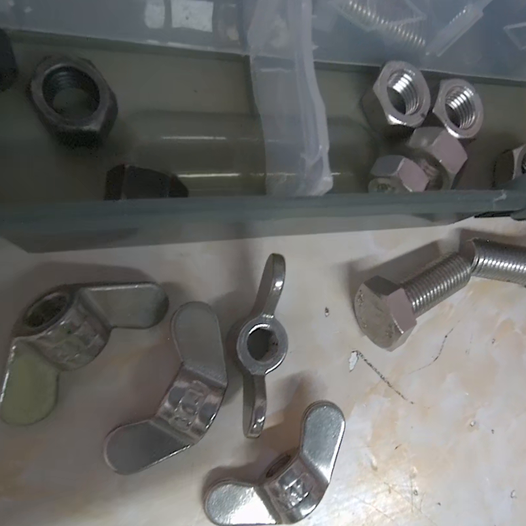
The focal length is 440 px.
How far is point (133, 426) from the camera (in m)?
0.14
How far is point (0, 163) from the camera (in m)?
0.13
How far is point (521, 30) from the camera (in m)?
0.17
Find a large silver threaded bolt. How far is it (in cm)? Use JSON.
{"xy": [390, 304], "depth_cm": 15.5}
